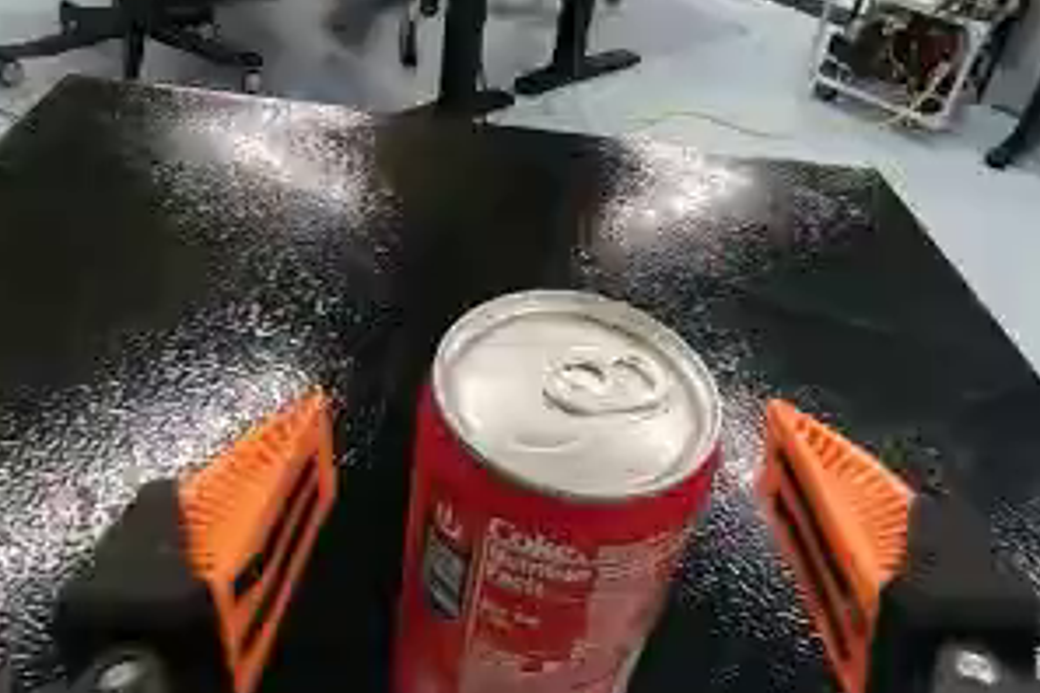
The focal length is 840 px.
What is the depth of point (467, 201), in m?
0.42
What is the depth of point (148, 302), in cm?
31.8
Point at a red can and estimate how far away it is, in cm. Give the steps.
Pixel: (551, 614)
Opposite edges: (408, 522), (679, 553)
Size in the image = √((679 - 408)² + (553 - 522)²) = 273 px
True size ≈ 5.1 cm
Depth = focal length × true size / size in the image = 840 × 5.1 / 273 = 15.7 cm
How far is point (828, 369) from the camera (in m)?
0.35
